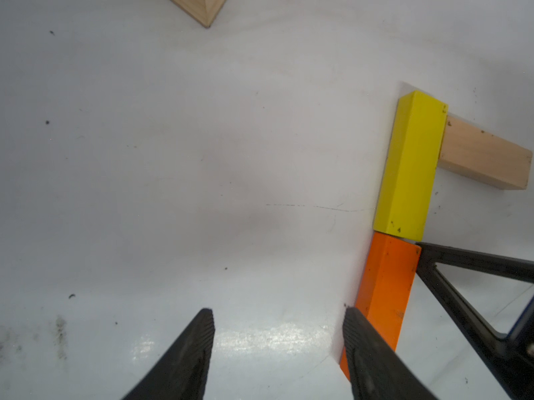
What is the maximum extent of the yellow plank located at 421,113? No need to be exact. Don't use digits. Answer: Nine centimetres
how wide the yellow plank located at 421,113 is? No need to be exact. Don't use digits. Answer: Three centimetres
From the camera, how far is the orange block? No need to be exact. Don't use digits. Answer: Fourteen centimetres
